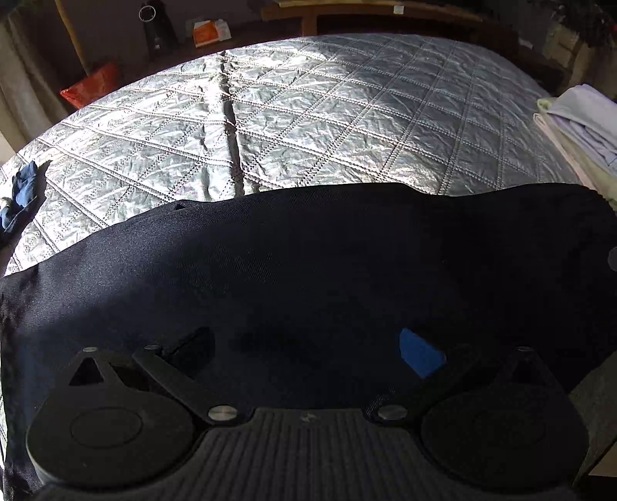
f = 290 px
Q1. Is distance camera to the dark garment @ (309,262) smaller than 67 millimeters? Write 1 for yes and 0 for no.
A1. 0

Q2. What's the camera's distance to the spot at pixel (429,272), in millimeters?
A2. I'd estimate 154 millimeters.

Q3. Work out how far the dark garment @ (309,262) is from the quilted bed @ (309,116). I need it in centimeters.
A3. Approximately 18.0 centimeters.

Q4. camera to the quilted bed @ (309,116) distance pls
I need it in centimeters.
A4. About 26.5 centimeters from the camera.

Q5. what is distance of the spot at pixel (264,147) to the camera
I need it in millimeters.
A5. 242 millimeters from the camera.

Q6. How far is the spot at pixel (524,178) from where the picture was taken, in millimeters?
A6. 221 millimeters.

